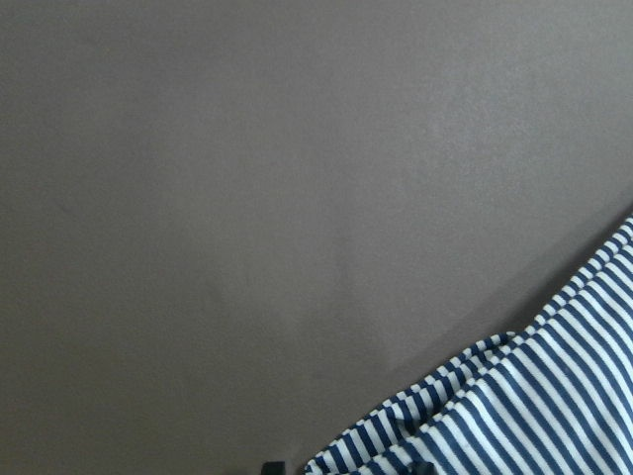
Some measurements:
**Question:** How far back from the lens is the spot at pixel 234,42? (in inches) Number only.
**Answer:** 7

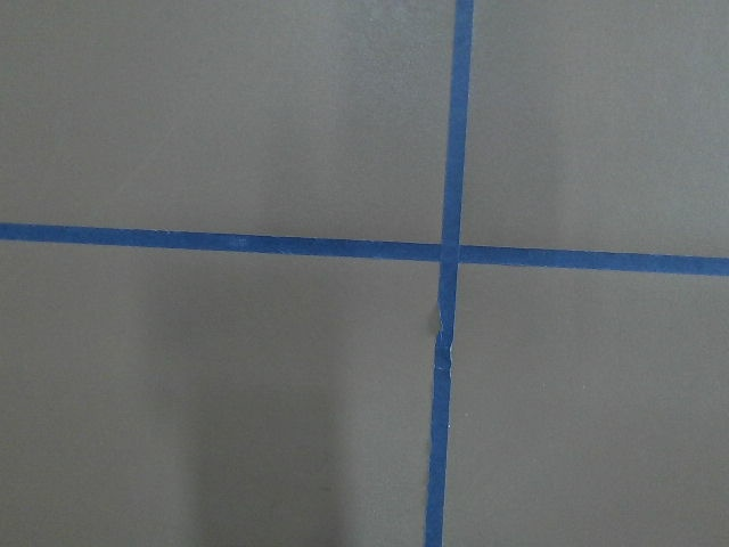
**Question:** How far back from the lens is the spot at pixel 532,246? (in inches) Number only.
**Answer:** 12

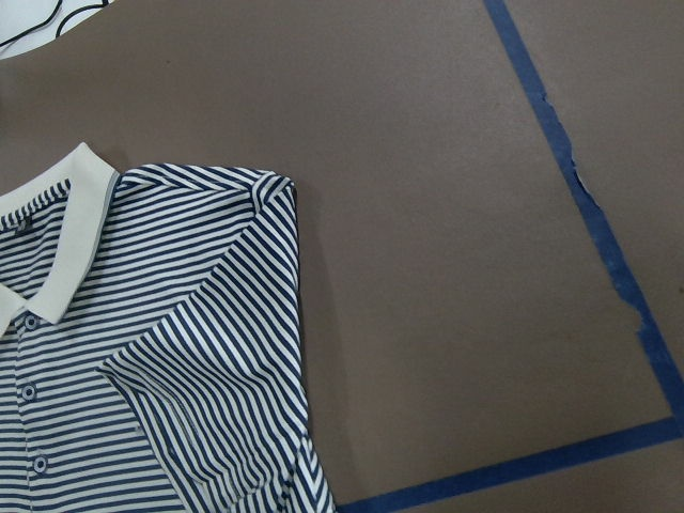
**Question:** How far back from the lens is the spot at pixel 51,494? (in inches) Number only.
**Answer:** 13

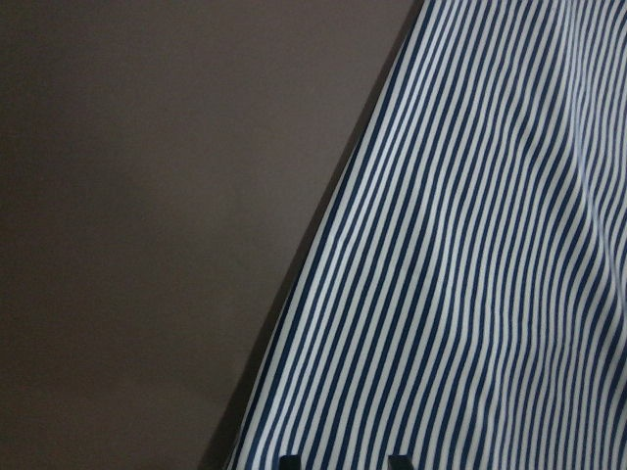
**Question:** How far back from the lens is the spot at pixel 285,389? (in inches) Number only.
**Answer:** 8

